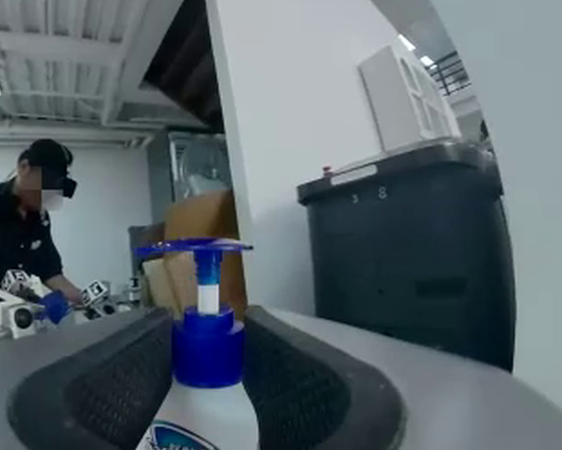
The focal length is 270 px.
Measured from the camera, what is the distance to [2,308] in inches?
5.87

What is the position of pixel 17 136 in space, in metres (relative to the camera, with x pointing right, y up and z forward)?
(-2.848, 0.877, 1.984)

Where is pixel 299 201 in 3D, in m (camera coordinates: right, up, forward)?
(0.058, 0.072, 0.871)

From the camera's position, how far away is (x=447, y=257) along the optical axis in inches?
24.72

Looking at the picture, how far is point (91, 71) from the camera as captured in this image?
1900 mm

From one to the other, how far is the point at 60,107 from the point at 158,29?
190.9 cm

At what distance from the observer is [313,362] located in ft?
0.27

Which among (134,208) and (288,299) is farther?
(134,208)

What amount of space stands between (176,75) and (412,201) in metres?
2.27

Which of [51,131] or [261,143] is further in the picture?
[51,131]

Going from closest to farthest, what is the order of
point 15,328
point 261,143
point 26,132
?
point 15,328, point 261,143, point 26,132

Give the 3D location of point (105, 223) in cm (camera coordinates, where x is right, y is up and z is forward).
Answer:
(-214.8, -4.5, 295.1)

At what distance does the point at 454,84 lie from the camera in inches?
173.19

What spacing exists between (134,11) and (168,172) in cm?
113.9

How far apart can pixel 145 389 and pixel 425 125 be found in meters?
1.91

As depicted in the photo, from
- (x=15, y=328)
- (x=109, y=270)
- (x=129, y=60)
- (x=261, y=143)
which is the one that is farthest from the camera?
(x=109, y=270)

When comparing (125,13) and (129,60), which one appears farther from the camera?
(129,60)

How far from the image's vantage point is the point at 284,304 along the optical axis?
104.7 cm

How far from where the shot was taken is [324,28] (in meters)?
1.55

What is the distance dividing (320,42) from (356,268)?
1.40 metres

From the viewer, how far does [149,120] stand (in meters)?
2.71

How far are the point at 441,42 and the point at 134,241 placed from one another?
627.8cm

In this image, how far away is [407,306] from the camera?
68.8cm
